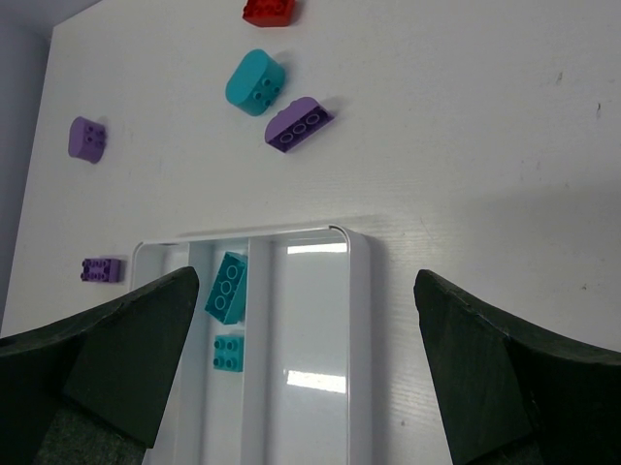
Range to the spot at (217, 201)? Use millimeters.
It's roughly 430 millimeters from the lens.
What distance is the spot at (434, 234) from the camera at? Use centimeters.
Somewhere near 30.3 centimeters.
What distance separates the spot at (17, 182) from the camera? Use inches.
About 27.7 inches from the camera.
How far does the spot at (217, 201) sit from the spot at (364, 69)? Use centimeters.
Straight line: 20.9 centimeters.
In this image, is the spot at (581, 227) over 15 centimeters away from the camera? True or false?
true
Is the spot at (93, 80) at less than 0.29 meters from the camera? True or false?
false
